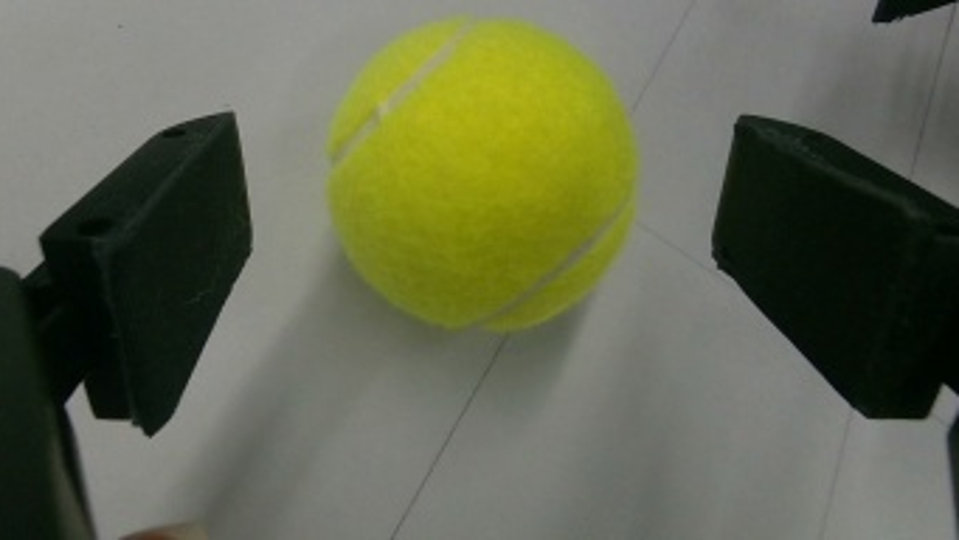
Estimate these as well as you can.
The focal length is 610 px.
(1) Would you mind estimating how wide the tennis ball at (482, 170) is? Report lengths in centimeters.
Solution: 6.0 centimeters.
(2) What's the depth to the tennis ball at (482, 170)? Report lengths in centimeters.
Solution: 10.4 centimeters.
